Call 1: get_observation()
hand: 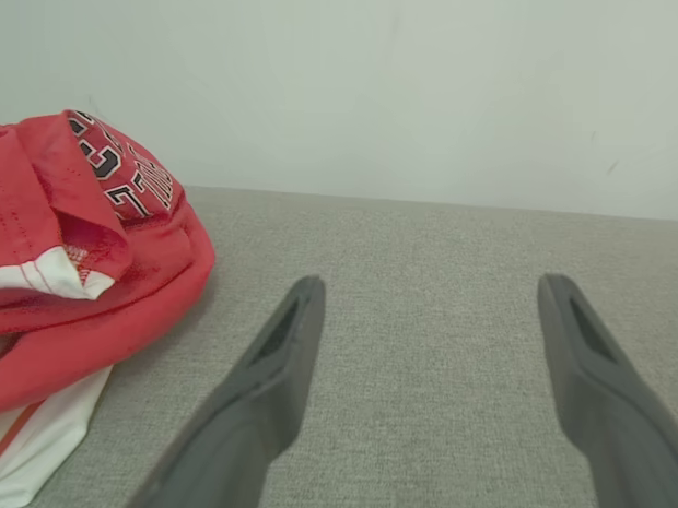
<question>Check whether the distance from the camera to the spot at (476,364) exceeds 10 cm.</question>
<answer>yes</answer>
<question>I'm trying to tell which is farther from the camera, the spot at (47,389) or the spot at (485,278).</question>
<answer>the spot at (485,278)</answer>
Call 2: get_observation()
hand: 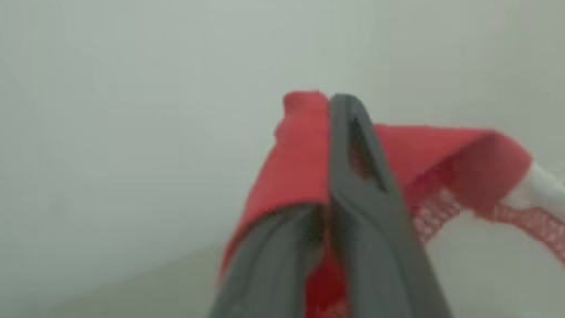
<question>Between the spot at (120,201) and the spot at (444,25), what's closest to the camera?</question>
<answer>the spot at (120,201)</answer>
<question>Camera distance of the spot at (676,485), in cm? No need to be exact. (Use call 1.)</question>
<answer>6 cm</answer>
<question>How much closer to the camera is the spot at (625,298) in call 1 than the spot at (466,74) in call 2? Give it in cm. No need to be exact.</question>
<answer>48 cm</answer>
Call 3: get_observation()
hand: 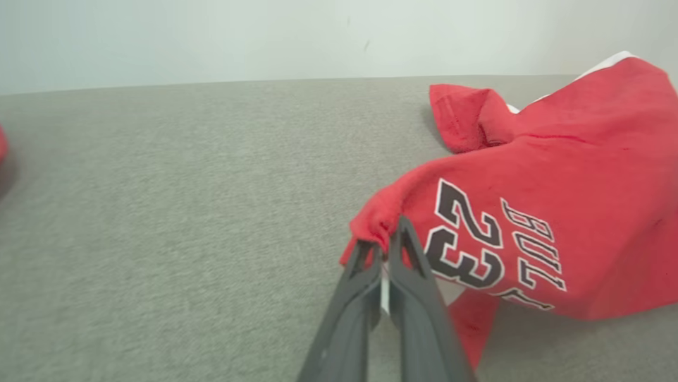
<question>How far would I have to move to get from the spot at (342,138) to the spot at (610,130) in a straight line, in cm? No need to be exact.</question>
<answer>19 cm</answer>
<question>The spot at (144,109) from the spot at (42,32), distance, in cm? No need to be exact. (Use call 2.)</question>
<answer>12 cm</answer>
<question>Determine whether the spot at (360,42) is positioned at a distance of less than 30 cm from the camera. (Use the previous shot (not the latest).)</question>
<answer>no</answer>
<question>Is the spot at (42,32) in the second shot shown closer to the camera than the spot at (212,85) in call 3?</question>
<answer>no</answer>
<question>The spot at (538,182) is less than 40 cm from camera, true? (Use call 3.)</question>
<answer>yes</answer>
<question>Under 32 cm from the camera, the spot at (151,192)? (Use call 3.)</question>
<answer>yes</answer>
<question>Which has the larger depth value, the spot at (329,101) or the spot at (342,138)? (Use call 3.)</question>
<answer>the spot at (329,101)</answer>
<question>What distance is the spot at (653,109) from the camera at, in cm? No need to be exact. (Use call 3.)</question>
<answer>19 cm</answer>
